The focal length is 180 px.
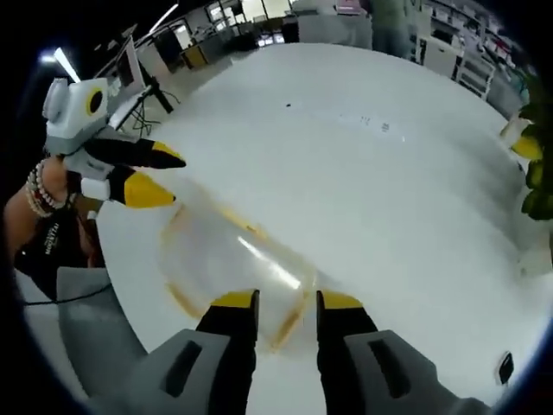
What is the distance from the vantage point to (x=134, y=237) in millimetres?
305

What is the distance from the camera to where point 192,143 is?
15.07 inches

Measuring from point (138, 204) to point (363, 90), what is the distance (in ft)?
1.619

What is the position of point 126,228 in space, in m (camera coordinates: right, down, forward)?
(-0.385, 0.044, 0.324)

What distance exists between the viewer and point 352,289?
192 mm

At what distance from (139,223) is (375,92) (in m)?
0.636

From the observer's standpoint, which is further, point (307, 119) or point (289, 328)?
point (307, 119)

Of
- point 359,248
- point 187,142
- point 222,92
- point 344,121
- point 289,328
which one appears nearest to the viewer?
point 289,328

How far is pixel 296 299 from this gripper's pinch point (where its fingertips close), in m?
0.089

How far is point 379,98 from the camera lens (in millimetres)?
328

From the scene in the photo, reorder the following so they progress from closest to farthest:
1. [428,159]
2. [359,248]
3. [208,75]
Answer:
[359,248] < [428,159] < [208,75]

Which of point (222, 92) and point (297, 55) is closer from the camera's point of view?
point (222, 92)

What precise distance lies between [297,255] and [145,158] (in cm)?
21.9

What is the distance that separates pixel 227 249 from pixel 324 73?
536mm

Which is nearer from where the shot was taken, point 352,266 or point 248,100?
point 352,266

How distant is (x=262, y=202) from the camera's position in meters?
0.268

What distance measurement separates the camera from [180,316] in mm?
215

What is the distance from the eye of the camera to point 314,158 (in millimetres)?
283

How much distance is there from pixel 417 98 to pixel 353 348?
54.7 cm

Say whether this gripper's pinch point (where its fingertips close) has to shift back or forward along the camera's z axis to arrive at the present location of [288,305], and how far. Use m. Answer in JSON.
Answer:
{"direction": "forward", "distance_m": 0.072}

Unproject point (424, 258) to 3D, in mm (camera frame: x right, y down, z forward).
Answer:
(185, 63, 182)

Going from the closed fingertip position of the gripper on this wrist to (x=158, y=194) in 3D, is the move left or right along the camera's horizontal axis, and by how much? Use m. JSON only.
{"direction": "left", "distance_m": 0.118}

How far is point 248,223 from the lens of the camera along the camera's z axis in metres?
0.258

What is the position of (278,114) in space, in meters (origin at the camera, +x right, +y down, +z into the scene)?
(-0.011, -0.206, 0.355)

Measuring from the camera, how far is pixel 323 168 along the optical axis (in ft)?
0.889

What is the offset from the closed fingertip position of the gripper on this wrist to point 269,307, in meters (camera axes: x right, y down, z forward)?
(-0.029, 0.064, 0.075)

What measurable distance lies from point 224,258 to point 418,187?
309mm
